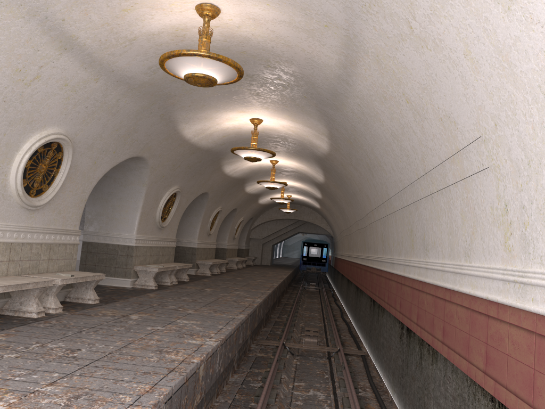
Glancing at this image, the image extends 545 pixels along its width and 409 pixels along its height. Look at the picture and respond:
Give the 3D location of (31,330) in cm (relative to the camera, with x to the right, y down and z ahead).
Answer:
(-284, 149, 555)

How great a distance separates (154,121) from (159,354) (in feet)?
17.0

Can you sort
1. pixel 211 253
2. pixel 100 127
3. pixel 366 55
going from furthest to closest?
pixel 211 253
pixel 100 127
pixel 366 55

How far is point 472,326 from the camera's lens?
13.0 feet

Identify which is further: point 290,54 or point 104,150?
point 104,150

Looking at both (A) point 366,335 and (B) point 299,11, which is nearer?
(B) point 299,11

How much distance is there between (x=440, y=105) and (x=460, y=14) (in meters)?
1.13

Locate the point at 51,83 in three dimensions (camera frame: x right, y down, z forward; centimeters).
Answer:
(-284, -155, 607)

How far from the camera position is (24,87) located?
5.75 metres

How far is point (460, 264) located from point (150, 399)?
2.90m

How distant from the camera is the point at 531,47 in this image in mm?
2568

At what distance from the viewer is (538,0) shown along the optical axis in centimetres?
235

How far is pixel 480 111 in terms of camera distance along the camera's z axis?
344cm

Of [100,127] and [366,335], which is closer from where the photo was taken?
[100,127]

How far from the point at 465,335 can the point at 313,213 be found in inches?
996

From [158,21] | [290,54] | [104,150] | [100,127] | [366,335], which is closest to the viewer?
[158,21]

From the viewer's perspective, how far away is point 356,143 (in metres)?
8.19

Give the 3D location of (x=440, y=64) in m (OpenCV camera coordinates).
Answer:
(1.33, -1.11, 3.74)

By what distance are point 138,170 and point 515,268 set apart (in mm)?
8870

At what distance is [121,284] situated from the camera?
36.4ft

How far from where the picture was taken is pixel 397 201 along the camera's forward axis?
721 cm

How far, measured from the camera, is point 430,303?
541 cm

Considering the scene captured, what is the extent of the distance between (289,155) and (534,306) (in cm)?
1133
